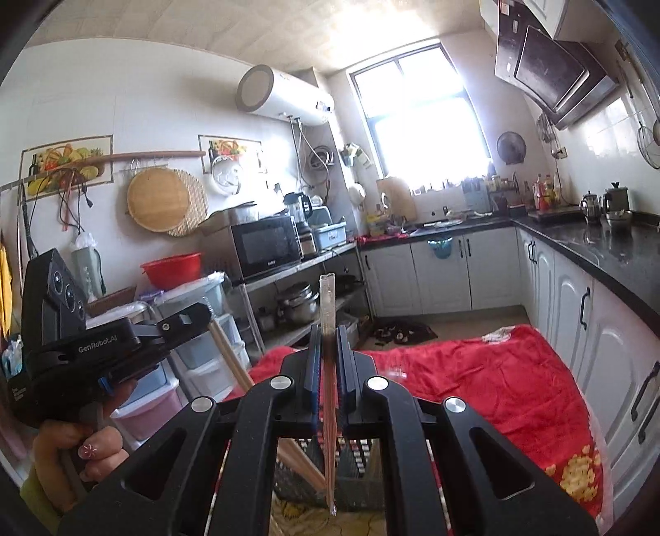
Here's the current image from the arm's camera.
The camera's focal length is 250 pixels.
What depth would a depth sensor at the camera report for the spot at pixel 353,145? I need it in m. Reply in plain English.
The spot at pixel 353,145 has a depth from the camera of 2.26 m.
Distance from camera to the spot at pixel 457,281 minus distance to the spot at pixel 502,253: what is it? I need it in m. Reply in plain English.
With the spot at pixel 502,253 set to zero depth, the spot at pixel 457,281 sits at 0.24 m.
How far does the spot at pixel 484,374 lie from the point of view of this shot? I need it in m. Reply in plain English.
Relative to the camera, the spot at pixel 484,374 sits at a depth of 0.41 m.
